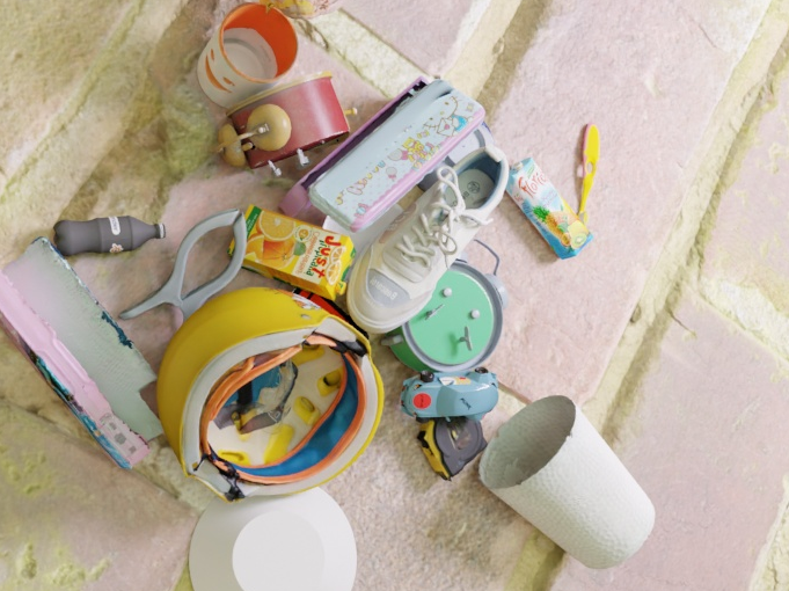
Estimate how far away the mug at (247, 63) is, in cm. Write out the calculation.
Edge pixels: (285, 15), (208, 100)
Physical size ≈ 11.7 cm
Apparent size = √((285 - 208)² + (100 - 15)²) = 115 px
Focal length ≈ 1060 px
Depth = focal length × physical size / apparent size = 1060 × 11.7 / 115 = 107.8 cm
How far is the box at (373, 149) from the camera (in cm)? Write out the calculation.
Edge pixels: (314, 221), (459, 90)
Physical size ≈ 20.6 cm
Apparent size = √((459 - 314)² + (221 - 90)²) = 195 px
Depth = focal length × physical size / apparent size = 1060 × 20.6 / 195 = 112.0 cm
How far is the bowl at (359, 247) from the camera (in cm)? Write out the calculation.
Edge pixels: (403, 208), (342, 286)
Physical size ≈ 10.9 cm
Apparent size = √((403 - 342)² + (286 - 208)²) = 99 px
Depth = focal length × physical size / apparent size = 1060 × 10.9 / 99 = 116.7 cm
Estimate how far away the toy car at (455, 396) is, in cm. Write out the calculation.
Edge pixels: (400, 399), (498, 392)
Physical size ≈ 10.4 cm
Apparent size = √((498 - 400)² + (399 - 392)²) = 98 px
Depth = focal length × physical size / apparent size = 1060 × 10.4 / 98 = 112.5 cm
